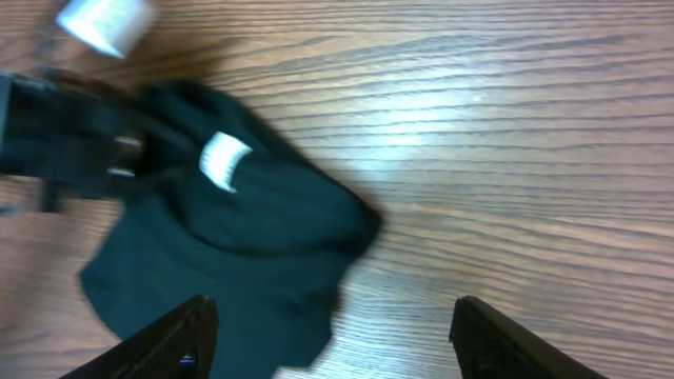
From the fingertips, the distance to the black fabric at x=258, y=246 comes to one hundred ninety-one millimetres.
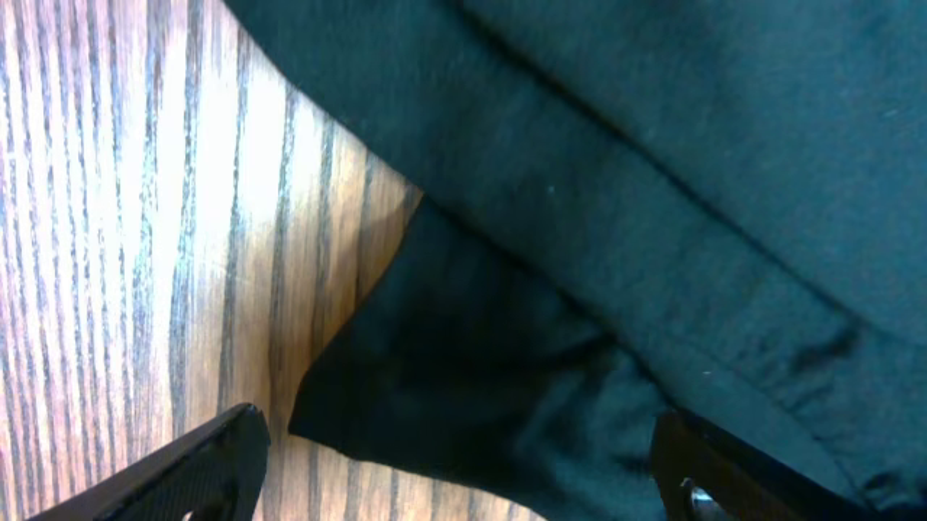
From the fingertips, the distance to the dark fabric at x=664, y=152 comes to seventy-five millimetres.
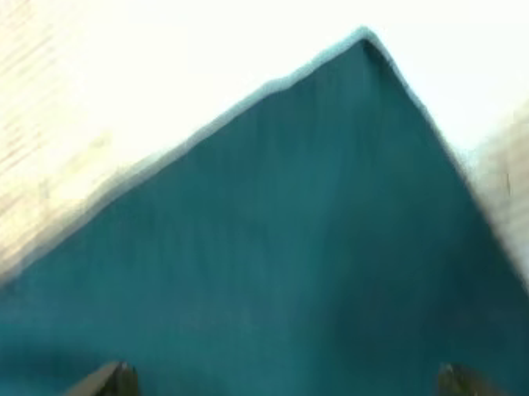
From the fingertips, the distance to the dark fabric at x=290, y=274 comes to one hundred seven millimetres.
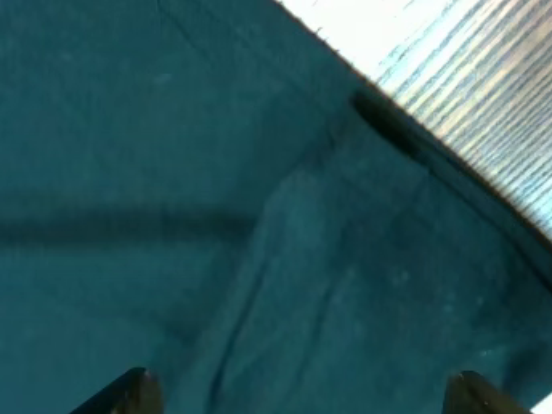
From the fingertips, the distance to the dark fabric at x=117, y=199 comes to one hundred sixty-one millimetres.
